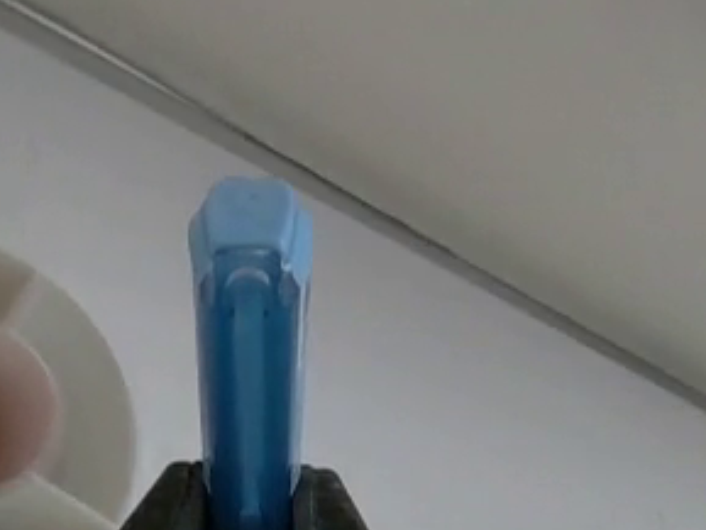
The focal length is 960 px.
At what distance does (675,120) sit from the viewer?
587 mm

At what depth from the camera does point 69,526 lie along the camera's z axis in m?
0.345

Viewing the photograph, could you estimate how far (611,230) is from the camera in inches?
26.93

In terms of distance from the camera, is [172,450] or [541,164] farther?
[541,164]

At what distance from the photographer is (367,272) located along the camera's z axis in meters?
0.636

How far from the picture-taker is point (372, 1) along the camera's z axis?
52.9 cm

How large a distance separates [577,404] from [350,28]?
1.150ft

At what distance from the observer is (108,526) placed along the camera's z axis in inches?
13.27

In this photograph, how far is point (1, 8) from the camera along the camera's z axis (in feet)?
1.724

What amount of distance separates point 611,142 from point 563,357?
202 millimetres

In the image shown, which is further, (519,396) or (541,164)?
(519,396)

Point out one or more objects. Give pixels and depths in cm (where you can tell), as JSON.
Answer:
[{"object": "blue marker", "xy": [247, 367], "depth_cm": 11.0}, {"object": "round white divided tub", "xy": [37, 330]}]

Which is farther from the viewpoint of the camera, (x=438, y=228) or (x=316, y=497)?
(x=438, y=228)

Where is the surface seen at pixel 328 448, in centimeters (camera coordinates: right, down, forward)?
(-1.4, 10.6, 54.7)

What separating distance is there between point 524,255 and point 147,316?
0.318 m

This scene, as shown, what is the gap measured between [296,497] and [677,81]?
494 mm

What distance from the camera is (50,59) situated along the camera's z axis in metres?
0.531

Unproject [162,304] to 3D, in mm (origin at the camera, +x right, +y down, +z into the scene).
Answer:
(-104, 22, 517)
